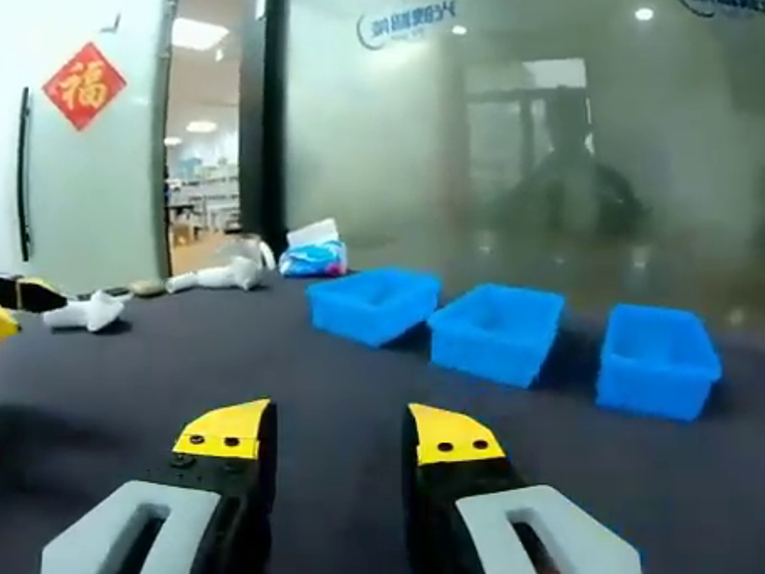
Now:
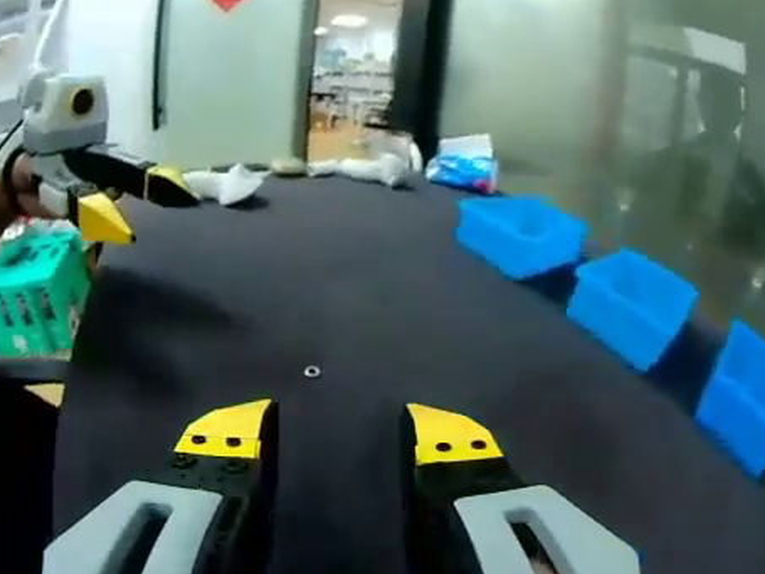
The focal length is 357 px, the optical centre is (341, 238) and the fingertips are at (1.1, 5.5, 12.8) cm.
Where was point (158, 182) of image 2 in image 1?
[30, 289]
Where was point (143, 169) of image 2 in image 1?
[14, 280]
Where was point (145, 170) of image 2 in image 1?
[15, 281]
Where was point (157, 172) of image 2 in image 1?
[27, 281]
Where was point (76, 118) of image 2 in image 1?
out of view
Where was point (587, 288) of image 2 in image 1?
[447, 333]
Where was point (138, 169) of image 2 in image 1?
[9, 281]
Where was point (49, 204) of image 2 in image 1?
out of view
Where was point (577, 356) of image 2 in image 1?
[454, 393]
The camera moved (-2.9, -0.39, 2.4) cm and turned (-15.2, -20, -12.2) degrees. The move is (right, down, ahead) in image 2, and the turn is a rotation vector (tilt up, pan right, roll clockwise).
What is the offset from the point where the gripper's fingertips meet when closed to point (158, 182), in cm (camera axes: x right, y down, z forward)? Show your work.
Same point in image 1: (30, 289)
Lens distortion: too large to triangulate
Depth by eye ≈ 25.4 cm
Right of the camera ≈ -14.5 cm
Down from the camera ≈ -4.4 cm
From the fingertips = (right, down, depth) − fingertips = (-14.5, -4.4, 25.4) − (1.1, 5.5, 12.8) = (-15.6, -9.9, 12.6) cm
Between the fingers? no
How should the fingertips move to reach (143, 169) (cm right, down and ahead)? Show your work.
Same point in image 1: (14, 280)
Lens distortion: too large to triangulate
Depth by eye ≈ 25.2 cm
Right of the camera ≈ -16.0 cm
Down from the camera ≈ -5.6 cm
From the fingertips = (right, down, depth) − fingertips = (-16.0, -5.6, 25.2) − (1.1, 5.5, 12.8) = (-17.1, -11.1, 12.4) cm
Between the fingers? no
